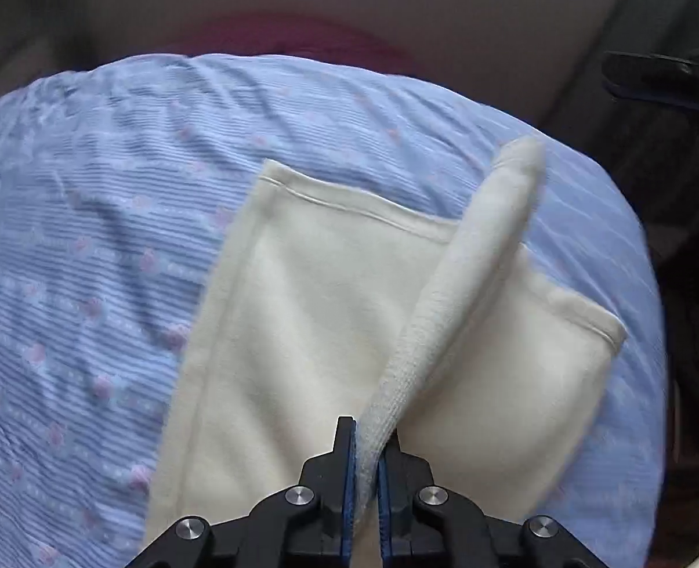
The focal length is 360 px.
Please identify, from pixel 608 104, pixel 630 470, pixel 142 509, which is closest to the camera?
pixel 142 509

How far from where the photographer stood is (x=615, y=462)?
219 mm

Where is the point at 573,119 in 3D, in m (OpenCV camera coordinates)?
(0.793, -0.635, 1.017)

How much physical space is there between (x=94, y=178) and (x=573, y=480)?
54.0 centimetres

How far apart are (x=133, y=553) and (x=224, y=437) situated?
0.120 metres

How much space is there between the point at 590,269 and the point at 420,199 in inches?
7.71

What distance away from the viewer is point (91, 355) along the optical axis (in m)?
0.223

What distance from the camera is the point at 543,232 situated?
1.050ft

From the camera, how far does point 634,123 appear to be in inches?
32.38

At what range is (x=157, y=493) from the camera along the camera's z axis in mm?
185

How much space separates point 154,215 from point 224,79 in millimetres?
238

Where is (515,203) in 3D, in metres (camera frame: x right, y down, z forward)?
(0.081, -0.042, 0.162)

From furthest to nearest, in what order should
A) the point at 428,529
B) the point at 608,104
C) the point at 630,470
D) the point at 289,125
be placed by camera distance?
the point at 608,104
the point at 289,125
the point at 630,470
the point at 428,529

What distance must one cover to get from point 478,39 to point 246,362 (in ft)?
4.119

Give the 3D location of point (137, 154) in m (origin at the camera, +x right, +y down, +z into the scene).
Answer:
(-0.229, -0.149, 0.322)

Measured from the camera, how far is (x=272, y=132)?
34.2 cm

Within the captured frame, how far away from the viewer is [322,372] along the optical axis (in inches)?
9.23

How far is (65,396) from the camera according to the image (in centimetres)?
20.6

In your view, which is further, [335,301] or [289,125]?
[289,125]

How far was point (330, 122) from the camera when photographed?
358 millimetres

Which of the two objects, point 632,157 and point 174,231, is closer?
point 174,231

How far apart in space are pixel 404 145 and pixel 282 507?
35.1 centimetres

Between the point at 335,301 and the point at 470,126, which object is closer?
the point at 335,301
